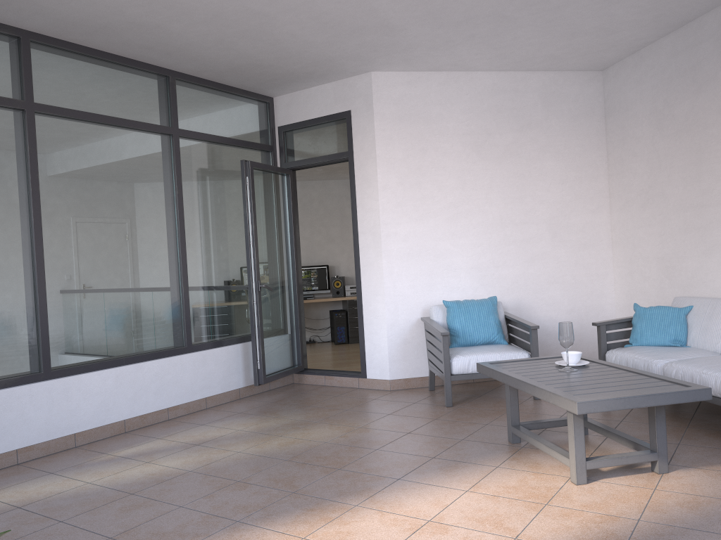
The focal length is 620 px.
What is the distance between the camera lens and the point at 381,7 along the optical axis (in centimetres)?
424

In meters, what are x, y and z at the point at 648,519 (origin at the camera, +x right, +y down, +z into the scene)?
(1.24, 1.07, 2.68)

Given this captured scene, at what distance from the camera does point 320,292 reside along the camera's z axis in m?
10.2

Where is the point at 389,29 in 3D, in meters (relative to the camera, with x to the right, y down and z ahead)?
(0.21, -1.79, 4.64)

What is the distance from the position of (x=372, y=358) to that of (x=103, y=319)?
2.36 m

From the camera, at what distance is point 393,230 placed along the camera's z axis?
5.68 meters

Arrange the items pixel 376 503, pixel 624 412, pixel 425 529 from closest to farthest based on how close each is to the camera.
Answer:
pixel 425 529
pixel 376 503
pixel 624 412

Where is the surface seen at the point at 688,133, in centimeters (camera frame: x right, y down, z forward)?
(260, -108, 496)

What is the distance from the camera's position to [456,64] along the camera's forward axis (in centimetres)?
558

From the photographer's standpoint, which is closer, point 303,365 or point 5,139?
point 5,139

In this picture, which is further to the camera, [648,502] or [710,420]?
[710,420]

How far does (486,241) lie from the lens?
19.2 ft

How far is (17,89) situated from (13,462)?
247 cm

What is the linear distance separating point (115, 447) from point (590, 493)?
310 cm

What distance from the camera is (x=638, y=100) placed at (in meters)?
5.54

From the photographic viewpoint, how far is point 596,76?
19.8 feet

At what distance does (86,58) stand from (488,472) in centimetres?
403

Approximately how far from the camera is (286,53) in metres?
5.04

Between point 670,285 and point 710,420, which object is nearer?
point 710,420

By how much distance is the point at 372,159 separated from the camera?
18.6 ft

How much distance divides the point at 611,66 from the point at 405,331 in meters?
3.18

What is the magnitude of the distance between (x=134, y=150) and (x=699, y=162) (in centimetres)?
443

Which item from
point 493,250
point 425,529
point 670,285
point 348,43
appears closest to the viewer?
point 425,529
